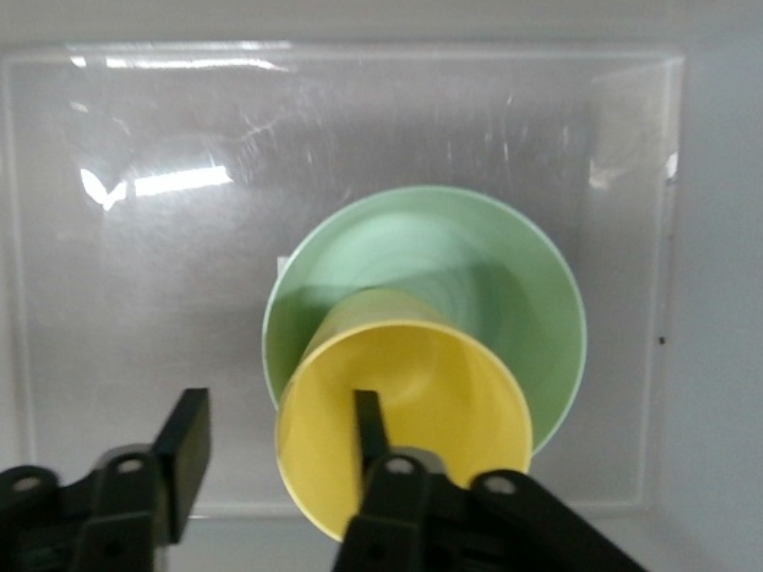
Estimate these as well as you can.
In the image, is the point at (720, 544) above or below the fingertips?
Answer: below
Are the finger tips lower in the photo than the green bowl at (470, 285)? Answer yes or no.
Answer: yes
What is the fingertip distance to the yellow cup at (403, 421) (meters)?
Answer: 0.087 m
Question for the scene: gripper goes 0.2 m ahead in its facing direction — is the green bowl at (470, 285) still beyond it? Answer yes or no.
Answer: no
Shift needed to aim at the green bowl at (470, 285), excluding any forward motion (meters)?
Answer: right: 0.080 m, up: 0.031 m
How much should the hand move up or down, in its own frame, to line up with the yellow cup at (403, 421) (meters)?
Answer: down: 0.023 m
